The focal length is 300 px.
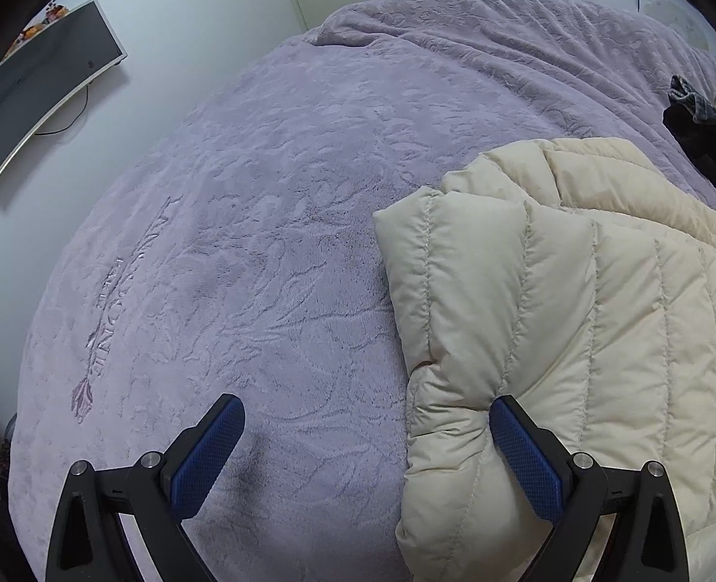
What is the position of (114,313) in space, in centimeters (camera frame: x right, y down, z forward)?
(-21.1, 1.6, 19.3)

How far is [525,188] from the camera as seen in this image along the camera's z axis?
0.404ft

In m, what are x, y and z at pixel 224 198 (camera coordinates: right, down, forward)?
(-0.113, -0.079, 0.224)

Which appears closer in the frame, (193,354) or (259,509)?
(259,509)

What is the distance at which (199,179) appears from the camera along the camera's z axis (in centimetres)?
26.3

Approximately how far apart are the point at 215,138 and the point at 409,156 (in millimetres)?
278

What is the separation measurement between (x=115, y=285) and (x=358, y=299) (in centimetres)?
24.1

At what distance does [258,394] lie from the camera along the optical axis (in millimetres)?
129

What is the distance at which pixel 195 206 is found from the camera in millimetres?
233

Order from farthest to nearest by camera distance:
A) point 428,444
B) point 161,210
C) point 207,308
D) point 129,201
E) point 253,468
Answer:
point 129,201 > point 161,210 > point 207,308 > point 253,468 > point 428,444

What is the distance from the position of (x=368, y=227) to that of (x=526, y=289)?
100 millimetres

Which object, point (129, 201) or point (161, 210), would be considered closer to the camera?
point (161, 210)

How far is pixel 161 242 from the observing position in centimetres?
22.2

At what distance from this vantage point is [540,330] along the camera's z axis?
0.088 meters

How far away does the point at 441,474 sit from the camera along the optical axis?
0.081 m

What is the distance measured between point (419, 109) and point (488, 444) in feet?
0.949

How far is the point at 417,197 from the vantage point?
111 mm

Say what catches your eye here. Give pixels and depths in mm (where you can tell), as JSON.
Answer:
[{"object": "cream quilted puffer jacket", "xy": [556, 348], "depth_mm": 87}, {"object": "wall-mounted screen", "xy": [41, 83]}]
